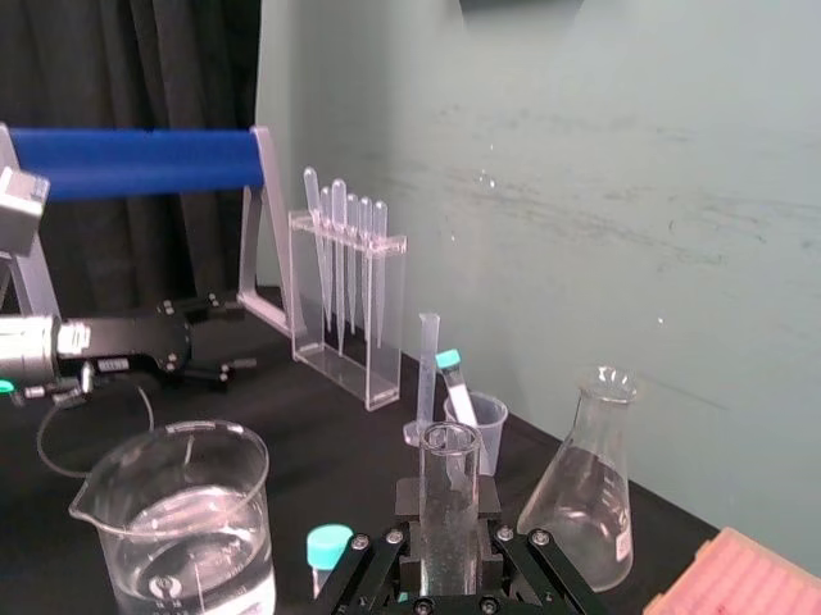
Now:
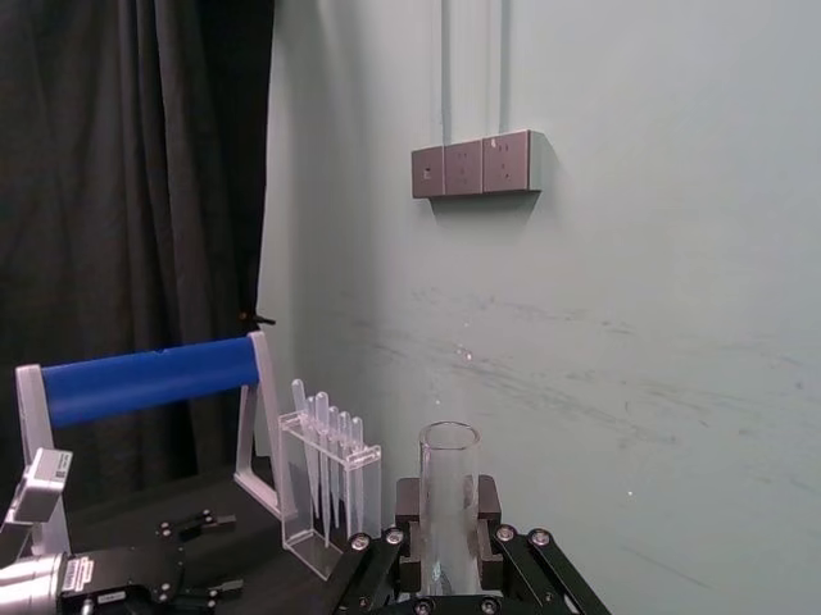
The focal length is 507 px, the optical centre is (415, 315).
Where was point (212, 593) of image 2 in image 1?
[224, 368]
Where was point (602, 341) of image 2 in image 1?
[652, 152]
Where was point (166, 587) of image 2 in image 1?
[173, 358]
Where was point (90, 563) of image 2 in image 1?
[86, 330]
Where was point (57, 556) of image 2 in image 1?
[47, 317]
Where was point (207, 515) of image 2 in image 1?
[213, 300]
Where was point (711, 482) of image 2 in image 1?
[756, 302]
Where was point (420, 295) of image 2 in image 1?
[440, 116]
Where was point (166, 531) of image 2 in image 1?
[168, 309]
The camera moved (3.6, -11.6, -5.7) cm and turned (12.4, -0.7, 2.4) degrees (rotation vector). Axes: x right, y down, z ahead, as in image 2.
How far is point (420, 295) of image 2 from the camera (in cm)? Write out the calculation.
Match in image 1: (440, 116)
Lens distortion: small
With the camera's turn undone = (440, 116) rotated by (-12.4, 0.7, -2.4) degrees = (439, 233)
Shift in y = 233 - 295 = -62 px
Pixels from centre = 233 - 315 = -82 px
Depth = (focal length * move down - pixels from centre * move ahead) / shift = (507 * (-11.6) - (-82) * (-5.7)) / (-62) = (-5881.2 - 467.4) / (-62) = -6348.6 / (-62) = 102.4 cm
